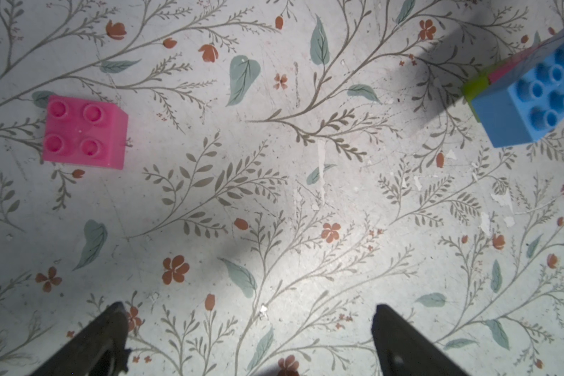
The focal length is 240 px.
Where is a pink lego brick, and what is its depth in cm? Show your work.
Location: (86, 125)
Endpoints: (82, 164), (89, 100)
Size in pixels = sqrt((89 - 82)^2 + (164 - 100)^2) = 64 px
Actual size ≈ 3.1 cm
Depth = focal length * actual size / size in pixels = 240 * 3.1 / 64 = 11.6 cm
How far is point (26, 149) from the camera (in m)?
0.13
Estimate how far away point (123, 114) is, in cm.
13.6
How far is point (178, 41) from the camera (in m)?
0.15
